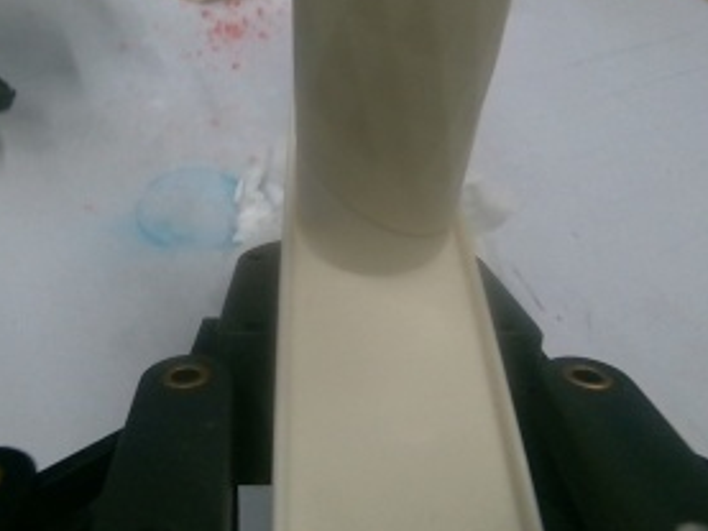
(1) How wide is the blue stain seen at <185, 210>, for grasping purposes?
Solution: 3.9 centimetres
